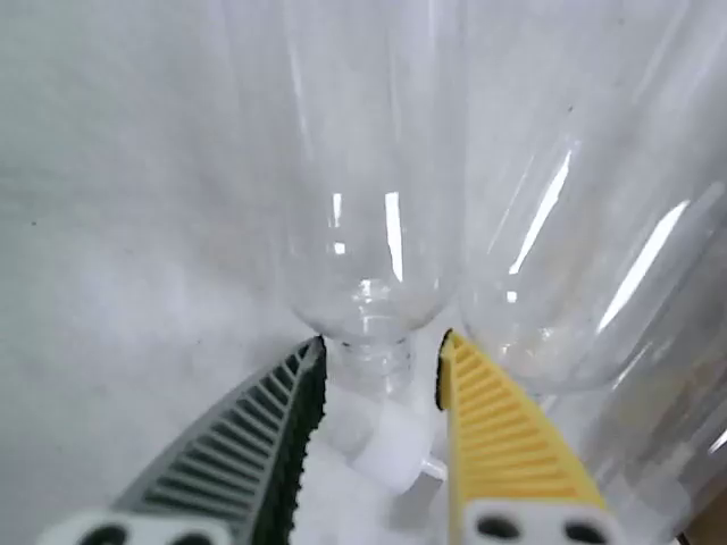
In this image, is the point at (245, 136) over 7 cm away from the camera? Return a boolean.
True
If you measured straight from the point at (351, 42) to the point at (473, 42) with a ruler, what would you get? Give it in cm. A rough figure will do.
3
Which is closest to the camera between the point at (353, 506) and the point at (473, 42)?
point at (473, 42)
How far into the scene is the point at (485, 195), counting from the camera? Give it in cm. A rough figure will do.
13
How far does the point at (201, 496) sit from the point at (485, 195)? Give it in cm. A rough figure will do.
9
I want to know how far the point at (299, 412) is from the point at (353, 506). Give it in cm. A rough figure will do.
8
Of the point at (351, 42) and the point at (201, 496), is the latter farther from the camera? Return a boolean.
False
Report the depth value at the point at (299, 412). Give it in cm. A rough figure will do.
11
